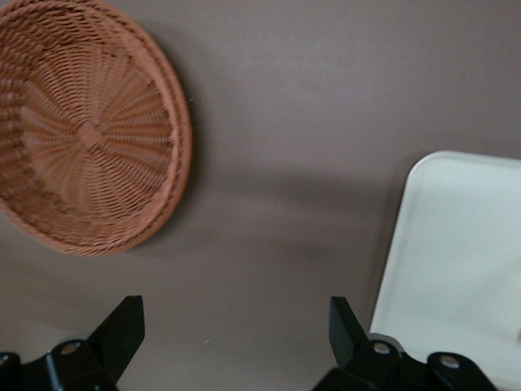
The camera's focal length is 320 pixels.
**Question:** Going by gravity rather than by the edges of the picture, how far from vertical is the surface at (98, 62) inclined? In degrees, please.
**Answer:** 85

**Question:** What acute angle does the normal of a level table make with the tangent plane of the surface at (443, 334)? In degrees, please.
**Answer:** 90

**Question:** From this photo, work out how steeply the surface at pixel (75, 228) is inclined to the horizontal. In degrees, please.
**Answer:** 57

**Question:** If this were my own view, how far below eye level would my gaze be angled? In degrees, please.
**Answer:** 73

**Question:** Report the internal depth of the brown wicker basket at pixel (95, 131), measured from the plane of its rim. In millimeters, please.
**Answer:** 46

